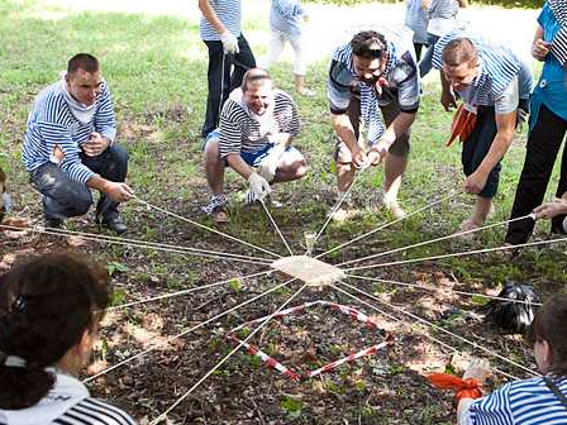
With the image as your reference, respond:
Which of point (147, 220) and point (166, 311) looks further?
point (147, 220)

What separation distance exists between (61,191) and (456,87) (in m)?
2.52

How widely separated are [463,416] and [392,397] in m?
1.29

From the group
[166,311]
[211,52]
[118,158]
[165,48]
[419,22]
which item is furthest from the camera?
[165,48]

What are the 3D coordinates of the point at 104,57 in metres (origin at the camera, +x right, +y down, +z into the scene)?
(-2.22, -1.92, 10.34)

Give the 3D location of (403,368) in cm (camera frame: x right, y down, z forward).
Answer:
(59, 77, 393)

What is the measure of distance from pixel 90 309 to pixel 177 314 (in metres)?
2.48

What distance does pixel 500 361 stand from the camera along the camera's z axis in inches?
157

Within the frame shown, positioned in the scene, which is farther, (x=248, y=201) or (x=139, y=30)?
(x=139, y=30)

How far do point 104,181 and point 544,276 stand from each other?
2.74 meters

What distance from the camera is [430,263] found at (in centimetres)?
505

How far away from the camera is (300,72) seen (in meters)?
8.87

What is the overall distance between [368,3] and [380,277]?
12.8 meters

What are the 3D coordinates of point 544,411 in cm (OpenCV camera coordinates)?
(70, 54, 213)

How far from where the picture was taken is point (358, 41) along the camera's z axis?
5.23m

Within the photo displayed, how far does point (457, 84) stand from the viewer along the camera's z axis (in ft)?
16.2

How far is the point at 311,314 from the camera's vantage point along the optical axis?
4442mm

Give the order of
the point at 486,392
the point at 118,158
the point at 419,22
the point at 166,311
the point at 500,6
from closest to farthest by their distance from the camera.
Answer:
the point at 486,392
the point at 166,311
the point at 118,158
the point at 419,22
the point at 500,6

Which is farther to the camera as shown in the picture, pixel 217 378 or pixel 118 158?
pixel 118 158

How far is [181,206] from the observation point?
584cm

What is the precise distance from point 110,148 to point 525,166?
8.75 ft

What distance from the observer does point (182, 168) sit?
659 cm

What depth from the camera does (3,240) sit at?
208 inches
